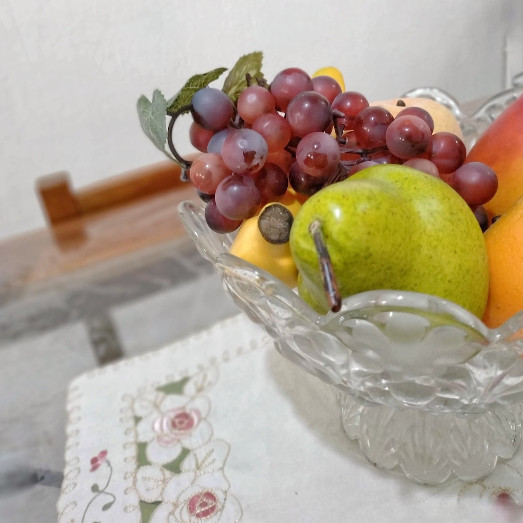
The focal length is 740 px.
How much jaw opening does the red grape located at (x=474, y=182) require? 1 in.
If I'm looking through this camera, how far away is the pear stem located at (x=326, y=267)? 11 in.
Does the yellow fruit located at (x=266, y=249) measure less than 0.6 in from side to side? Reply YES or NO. NO.
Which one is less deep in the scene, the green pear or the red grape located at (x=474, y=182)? The green pear.
